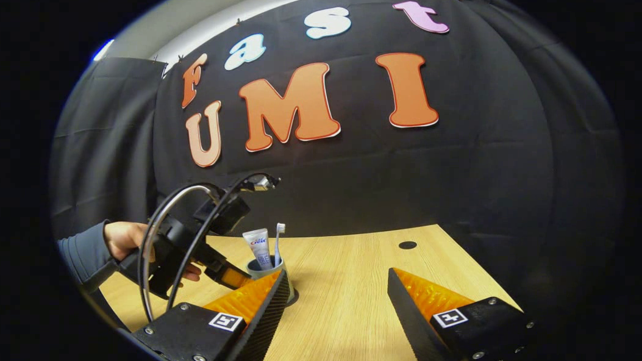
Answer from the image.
point [489, 224] distance from viewpoint - 19.6 in
distance between point [267, 227] and point [489, 224] - 34.5 in
farther object (point [256, 201] | point [317, 323]) - point [256, 201]
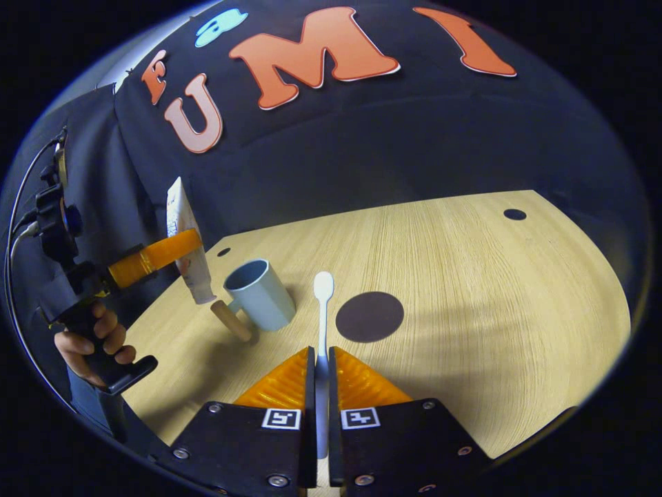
point [483, 181] distance from viewpoint - 16.9 in
distance between point [462, 264] and point [483, 181] - 12.8 in
farther object (point [372, 125] | point [383, 191]) - point [383, 191]
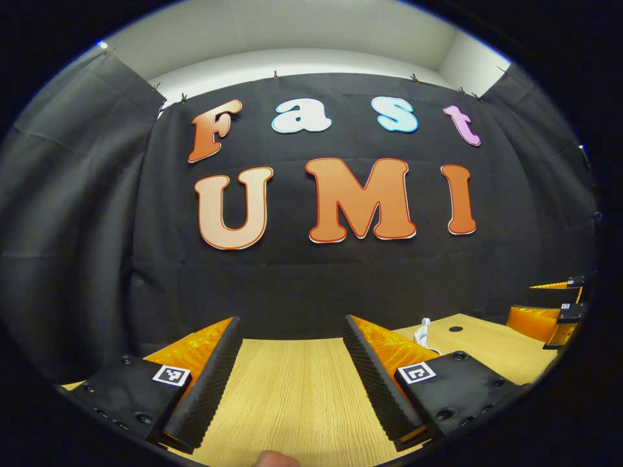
point [161, 311] distance from viewpoint - 24.6 in
distance between point [352, 133] and point [150, 132] - 40.0 in
